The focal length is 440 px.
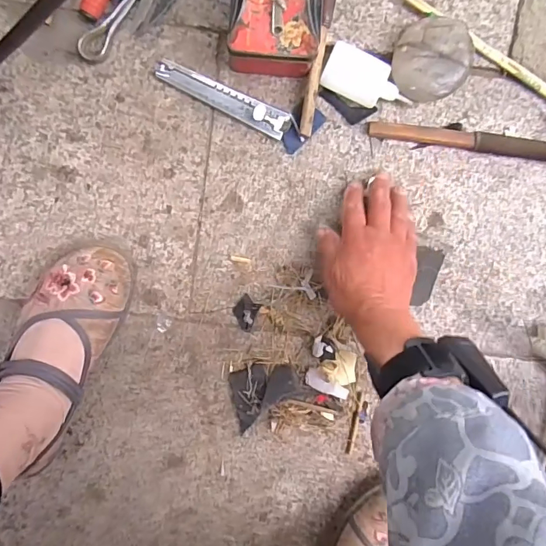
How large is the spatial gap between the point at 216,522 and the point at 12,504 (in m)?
0.22

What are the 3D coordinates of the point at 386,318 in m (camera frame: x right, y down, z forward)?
(0.092, 0.037, 0.363)

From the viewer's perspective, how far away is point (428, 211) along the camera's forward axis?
0.47 metres

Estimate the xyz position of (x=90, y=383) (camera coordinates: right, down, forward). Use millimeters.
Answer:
(-195, 117, 469)

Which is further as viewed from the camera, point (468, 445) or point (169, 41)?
point (169, 41)

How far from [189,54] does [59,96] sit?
14.0cm

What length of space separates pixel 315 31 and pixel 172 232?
0.24m

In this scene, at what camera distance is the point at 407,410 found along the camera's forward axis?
302mm

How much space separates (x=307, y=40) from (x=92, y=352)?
35.0 cm

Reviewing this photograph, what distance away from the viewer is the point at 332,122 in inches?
17.93

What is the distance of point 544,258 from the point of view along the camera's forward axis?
1.605 ft

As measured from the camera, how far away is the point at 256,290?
470 mm

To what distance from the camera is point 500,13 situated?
1.460 feet

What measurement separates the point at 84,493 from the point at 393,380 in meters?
0.36

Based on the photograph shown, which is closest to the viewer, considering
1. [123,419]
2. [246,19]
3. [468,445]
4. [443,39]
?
[468,445]

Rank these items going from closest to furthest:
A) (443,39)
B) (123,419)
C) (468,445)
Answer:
(468,445) → (443,39) → (123,419)

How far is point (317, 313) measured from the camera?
0.48 m

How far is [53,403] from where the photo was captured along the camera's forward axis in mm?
389

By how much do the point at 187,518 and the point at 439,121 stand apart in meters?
0.51

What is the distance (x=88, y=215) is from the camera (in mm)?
449

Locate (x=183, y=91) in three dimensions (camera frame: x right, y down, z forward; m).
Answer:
(-0.091, -0.184, 0.431)

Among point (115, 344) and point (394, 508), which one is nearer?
point (394, 508)

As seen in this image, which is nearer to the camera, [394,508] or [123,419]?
[394,508]
